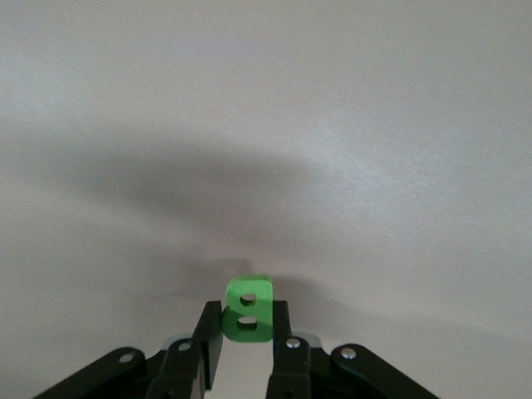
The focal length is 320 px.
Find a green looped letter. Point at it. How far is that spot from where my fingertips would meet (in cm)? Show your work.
Where the fingertips would meet: at (246, 318), depth ≈ 16.4 cm
Green looped letter: at (248, 313), depth ≈ 14.6 cm
Ahead = object depth - fingertip depth = 14.6 - 16.4 = -1.8 cm
Right of the fingertips ≈ 0.2 cm
Down from the fingertips ≈ -0.8 cm
Total distance = √(ahead² + right² + down²) = √((-1.8)² + 0.2² + (-0.8)²) = 2.0 cm
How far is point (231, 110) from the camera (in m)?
0.172
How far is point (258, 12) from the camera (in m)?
0.168
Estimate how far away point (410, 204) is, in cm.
17.6
